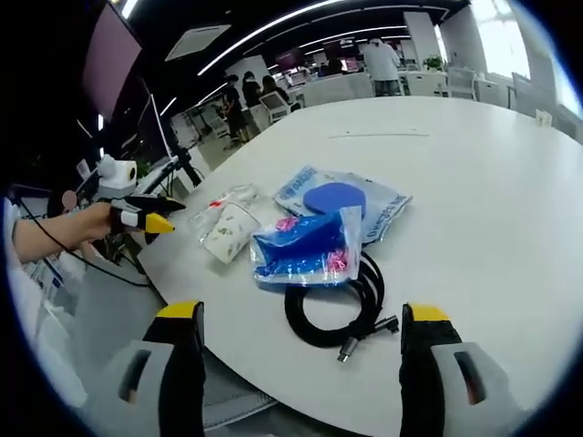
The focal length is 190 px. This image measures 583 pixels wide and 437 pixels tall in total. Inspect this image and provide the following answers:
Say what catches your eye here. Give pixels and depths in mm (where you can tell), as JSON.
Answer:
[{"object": "blue packet", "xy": [305, 250], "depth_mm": 221}, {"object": "black cable", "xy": [337, 309]}, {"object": "table", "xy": [474, 181]}]

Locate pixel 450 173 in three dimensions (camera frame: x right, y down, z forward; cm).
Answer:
(27.1, -8.6, 26.1)

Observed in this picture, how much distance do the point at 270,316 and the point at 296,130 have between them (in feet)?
2.27

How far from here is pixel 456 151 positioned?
297 mm

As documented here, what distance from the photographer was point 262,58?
3.99m

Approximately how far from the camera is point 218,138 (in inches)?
168.58

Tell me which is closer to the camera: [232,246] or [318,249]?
[318,249]

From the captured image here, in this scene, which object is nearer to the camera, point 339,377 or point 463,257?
point 339,377

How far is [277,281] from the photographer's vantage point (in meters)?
0.22

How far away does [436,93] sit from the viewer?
1825mm

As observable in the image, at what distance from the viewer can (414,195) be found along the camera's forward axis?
258 millimetres

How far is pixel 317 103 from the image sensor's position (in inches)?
41.92

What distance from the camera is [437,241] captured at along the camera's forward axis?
0.630 ft

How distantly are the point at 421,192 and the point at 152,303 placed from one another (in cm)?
52.8

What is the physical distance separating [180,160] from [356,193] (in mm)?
682

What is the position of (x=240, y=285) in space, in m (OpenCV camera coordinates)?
(-0.085, 0.090, 0.250)

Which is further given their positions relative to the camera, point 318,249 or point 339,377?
point 318,249

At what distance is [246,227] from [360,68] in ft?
11.21
